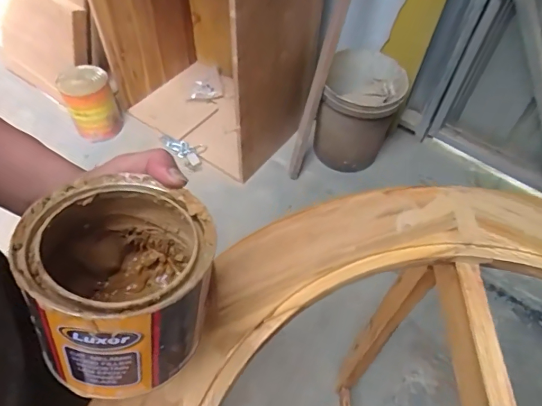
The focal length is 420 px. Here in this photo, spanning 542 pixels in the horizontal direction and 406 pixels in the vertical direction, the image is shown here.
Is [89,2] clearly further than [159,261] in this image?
Yes

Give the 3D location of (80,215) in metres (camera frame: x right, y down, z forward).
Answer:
(-0.131, 0.009, 0.297)

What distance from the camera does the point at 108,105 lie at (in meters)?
1.829

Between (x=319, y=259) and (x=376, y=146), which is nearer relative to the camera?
(x=319, y=259)

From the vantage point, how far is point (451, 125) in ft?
5.896

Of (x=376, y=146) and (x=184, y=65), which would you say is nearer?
(x=376, y=146)

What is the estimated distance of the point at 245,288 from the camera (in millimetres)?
429

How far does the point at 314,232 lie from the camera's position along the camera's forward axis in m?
0.468

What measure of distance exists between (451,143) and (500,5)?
2.106 ft

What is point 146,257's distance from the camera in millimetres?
335

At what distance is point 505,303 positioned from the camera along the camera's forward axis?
1423mm

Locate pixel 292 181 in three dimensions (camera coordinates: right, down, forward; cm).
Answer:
(9.3, -8.9, 176.1)

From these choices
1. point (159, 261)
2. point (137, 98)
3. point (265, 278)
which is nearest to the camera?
point (159, 261)

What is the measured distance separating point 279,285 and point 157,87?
6.100ft

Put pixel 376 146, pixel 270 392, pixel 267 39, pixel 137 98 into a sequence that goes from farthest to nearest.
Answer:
pixel 137 98, pixel 376 146, pixel 267 39, pixel 270 392

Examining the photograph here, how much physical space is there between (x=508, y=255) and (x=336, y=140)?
121.3cm

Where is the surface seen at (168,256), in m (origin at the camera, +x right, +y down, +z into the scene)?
(-0.081, 0.042, 0.339)

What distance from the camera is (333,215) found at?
0.480m

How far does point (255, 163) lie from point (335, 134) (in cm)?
39.9

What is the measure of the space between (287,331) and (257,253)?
909 mm

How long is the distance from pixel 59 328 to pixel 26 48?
6.727 feet

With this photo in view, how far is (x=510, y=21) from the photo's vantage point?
1340mm

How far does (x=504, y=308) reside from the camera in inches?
55.68
